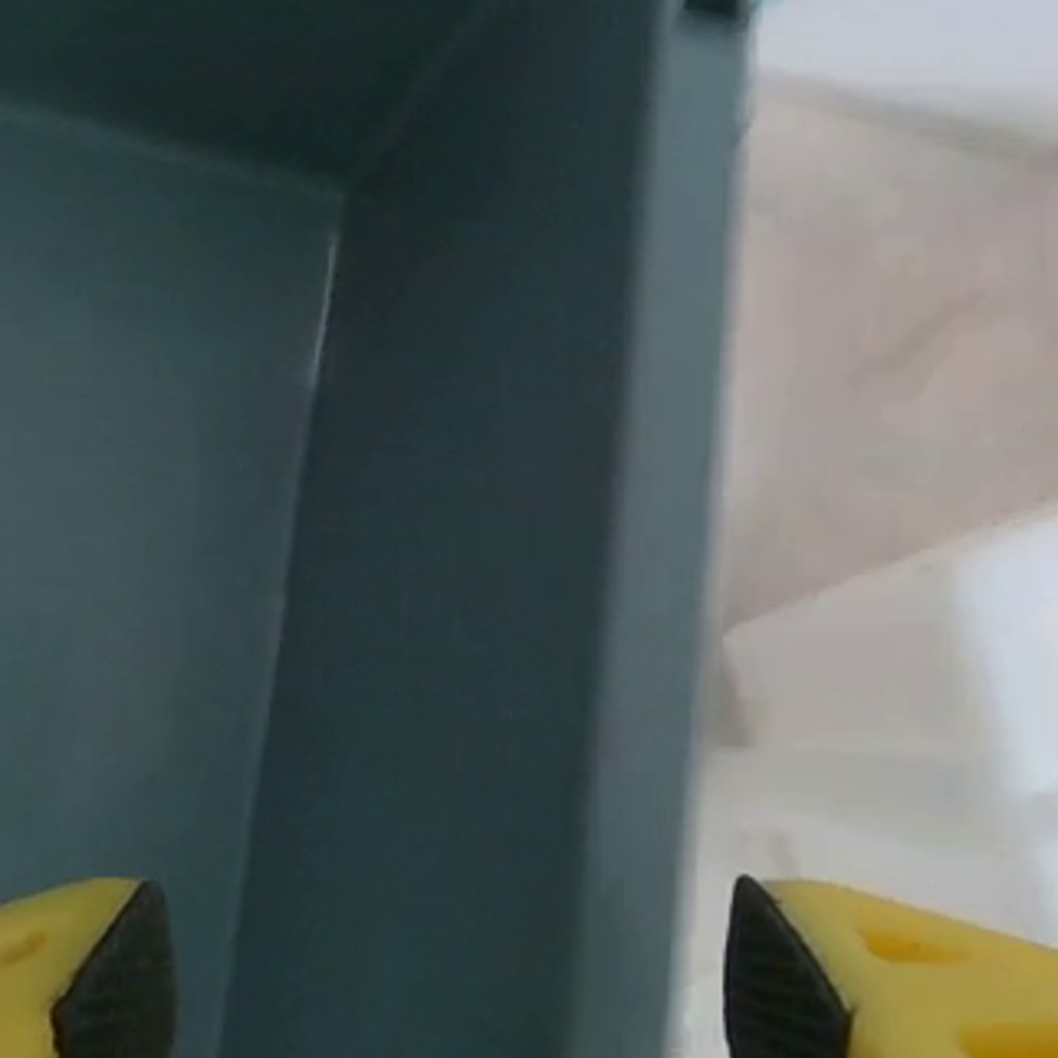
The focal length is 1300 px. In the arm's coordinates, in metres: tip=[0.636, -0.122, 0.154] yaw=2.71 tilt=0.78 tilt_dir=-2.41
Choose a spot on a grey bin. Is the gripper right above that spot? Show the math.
Grey bin: pixel (70, 162)
Spot straight below the gripper: (170, 862)
Offset right in the image ≈ -0.022 m
Offset up in the image ≈ 0.112 m
Image right, in the arm's axes = (cos(yaw), sin(yaw)) = (cos(2.71), sin(2.71)) = (-0.908, 0.418)
Image up, in the arm's axes = (-sin(yaw), cos(yaw)) = (-0.418, -0.908)
Move = offset right × image right + offset up × image up = -0.022 × (-0.908, 0.418) + 0.112 × (-0.418, -0.908) = (-0.027, -0.111) m
Goal = tip + move = (0.636, -0.122) + (-0.027, -0.111) = (0.609, -0.233) m
Distance to move = √((-0.027)² + (-0.111)²) = 0.114 m
Lined up (within 0.02 m)? 0.114 ≥ 0.02, so no
